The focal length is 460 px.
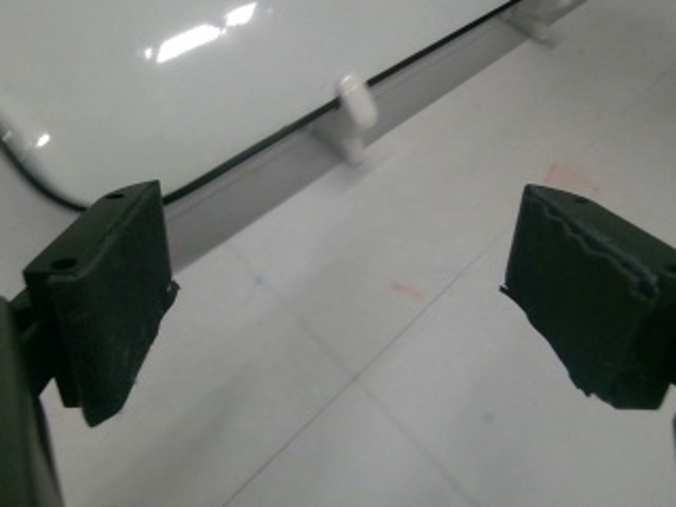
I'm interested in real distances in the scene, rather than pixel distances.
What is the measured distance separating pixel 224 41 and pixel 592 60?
0.246 m

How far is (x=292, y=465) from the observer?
14.0 cm

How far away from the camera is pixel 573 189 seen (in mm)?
228

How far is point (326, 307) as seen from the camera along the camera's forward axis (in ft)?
0.560

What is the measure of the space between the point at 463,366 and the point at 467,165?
0.334 feet

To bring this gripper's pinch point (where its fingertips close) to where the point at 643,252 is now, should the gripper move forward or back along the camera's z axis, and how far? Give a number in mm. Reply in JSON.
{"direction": "back", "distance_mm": 30}

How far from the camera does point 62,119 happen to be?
12.9cm

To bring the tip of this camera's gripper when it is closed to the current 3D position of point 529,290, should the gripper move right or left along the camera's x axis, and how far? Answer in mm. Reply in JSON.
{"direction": "right", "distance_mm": 41}

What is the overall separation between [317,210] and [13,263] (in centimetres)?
11.6

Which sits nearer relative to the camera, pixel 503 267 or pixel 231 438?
pixel 231 438

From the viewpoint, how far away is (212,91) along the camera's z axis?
6.10 inches

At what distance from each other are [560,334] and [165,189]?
0.120 metres

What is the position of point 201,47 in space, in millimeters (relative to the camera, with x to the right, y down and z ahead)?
(-46, -70, 152)

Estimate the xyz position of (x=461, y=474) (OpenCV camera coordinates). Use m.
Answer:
(0.039, 0.071, 0.148)

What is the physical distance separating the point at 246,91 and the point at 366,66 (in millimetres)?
58

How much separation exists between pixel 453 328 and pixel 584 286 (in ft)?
0.312

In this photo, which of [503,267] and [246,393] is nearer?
[246,393]

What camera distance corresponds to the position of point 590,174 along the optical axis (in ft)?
0.778

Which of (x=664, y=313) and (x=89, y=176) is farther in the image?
(x=89, y=176)

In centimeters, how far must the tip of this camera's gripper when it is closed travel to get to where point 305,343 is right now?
6.6

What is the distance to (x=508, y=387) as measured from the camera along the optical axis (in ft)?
0.550

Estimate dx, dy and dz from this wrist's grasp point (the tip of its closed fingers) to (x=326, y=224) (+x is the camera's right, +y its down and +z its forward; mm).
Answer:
(-4, -7, 83)

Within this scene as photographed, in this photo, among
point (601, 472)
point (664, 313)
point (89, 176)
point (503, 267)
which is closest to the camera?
point (664, 313)

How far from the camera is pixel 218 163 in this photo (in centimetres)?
15.8

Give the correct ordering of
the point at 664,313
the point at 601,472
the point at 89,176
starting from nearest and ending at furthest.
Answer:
the point at 664,313 < the point at 89,176 < the point at 601,472

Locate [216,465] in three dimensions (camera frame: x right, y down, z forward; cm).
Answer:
(-3.7, 6.4, 13.6)

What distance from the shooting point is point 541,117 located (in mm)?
255
